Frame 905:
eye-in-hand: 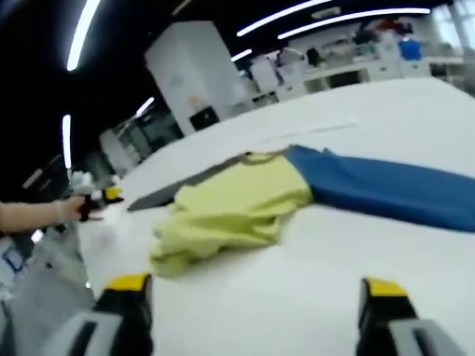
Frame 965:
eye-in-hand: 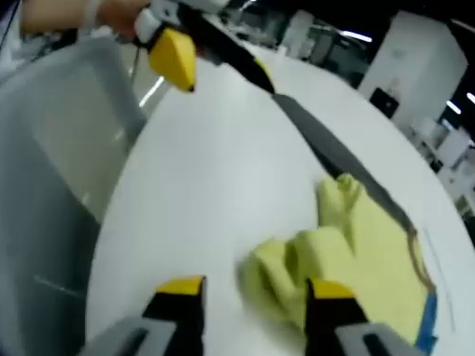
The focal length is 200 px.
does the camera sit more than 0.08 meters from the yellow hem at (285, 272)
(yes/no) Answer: Yes.
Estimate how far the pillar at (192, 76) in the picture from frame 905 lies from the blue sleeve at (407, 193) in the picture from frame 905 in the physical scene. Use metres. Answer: Roughly 3.08 meters.
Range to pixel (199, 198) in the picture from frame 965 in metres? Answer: Roughly 0.21 meters.
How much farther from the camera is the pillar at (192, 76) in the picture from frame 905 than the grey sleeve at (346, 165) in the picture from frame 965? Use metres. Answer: 2.32 meters.
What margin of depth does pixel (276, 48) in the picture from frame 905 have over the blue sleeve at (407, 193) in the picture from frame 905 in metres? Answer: Roughly 4.69 meters.
